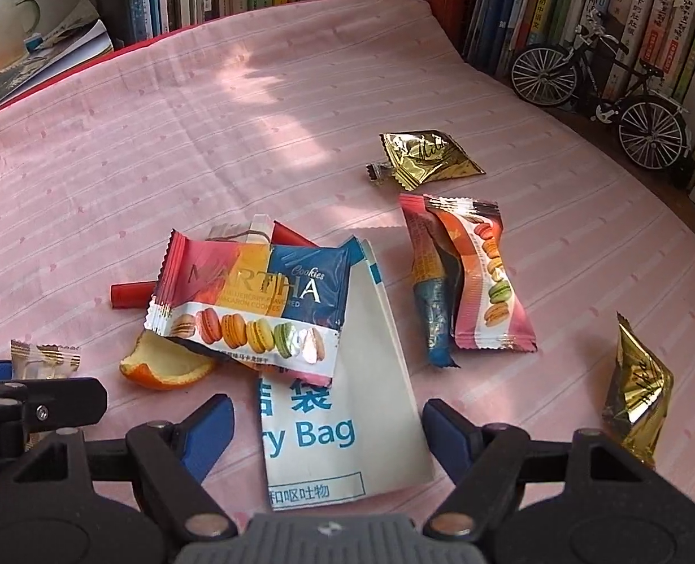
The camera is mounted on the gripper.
Along the camera's viewing axis, point (177, 332) is 0.15 meters out.
Along the camera's viewing axis, point (112, 378) is 0.17 meters out.
Along the camera's viewing axis, point (457, 157) is 0.25 meters out.
Along the camera's viewing axis, point (10, 358) is 0.17 meters out.
Along the camera's viewing axis, point (425, 91) is 0.33 meters out.
Along the camera's viewing axis, point (422, 97) is 0.33 meters out.
